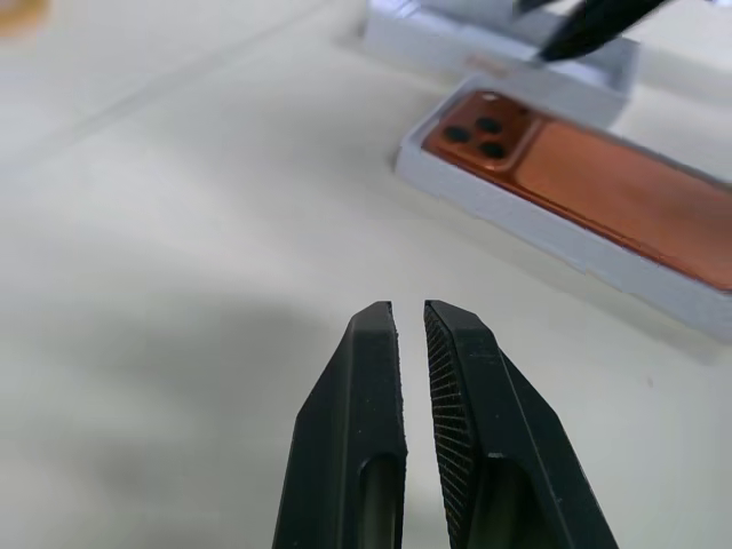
Question: How far away does the spot at pixel (595, 88) sit from the point where this was shot?
Answer: Approx. 28.9 cm.

Question: Range to the spot at pixel (487, 201)?
Answer: Approx. 22.6 cm.

Question: camera to the spot at pixel (446, 443) distance pls
Answer: Approx. 7.3 cm.

Question: Tell me the distance from the viewpoint to the spot at pixel (653, 257).
Answer: Approx. 19.8 cm.

